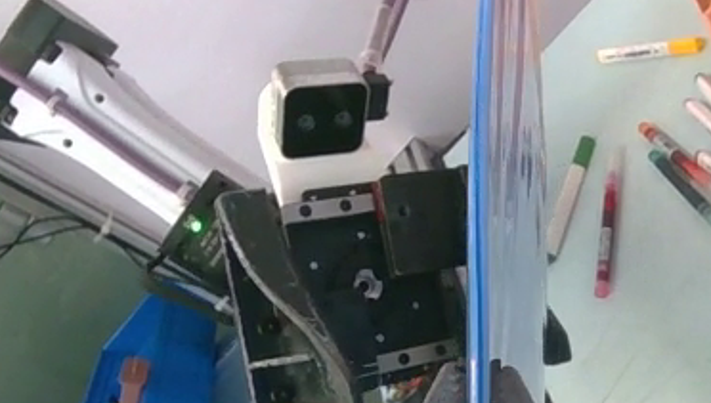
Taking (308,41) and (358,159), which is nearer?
(358,159)

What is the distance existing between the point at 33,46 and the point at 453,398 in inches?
19.28

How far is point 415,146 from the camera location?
38.75 inches

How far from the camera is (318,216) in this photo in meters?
0.400

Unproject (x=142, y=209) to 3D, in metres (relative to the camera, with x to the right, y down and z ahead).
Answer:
(-0.241, 0.012, 1.010)

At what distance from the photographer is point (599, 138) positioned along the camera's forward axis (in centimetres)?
69.7

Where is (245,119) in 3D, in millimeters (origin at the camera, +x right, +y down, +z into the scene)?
(-117, -89, 961)

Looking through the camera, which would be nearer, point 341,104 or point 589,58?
point 341,104

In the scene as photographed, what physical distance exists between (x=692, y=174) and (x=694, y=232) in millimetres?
48

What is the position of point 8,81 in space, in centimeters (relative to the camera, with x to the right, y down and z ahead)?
(-20.9, -7.2, 55.4)

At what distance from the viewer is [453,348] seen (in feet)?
1.326

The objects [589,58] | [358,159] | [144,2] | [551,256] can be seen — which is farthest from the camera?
[144,2]

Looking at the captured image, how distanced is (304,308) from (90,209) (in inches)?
27.58

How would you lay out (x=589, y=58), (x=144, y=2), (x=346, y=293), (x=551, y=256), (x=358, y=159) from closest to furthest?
(x=346, y=293) < (x=358, y=159) < (x=551, y=256) < (x=589, y=58) < (x=144, y=2)

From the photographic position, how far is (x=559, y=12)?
0.927 metres

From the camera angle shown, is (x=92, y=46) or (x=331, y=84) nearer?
(x=331, y=84)

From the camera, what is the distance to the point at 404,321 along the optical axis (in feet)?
1.325

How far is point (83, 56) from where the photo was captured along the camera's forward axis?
0.573 meters

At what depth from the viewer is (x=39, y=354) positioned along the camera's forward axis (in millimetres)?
1575

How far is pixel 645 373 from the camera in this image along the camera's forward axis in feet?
1.685

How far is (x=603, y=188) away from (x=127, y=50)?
520 mm

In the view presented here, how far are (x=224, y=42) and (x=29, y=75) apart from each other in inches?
15.08

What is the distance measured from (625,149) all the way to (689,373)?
0.755 feet
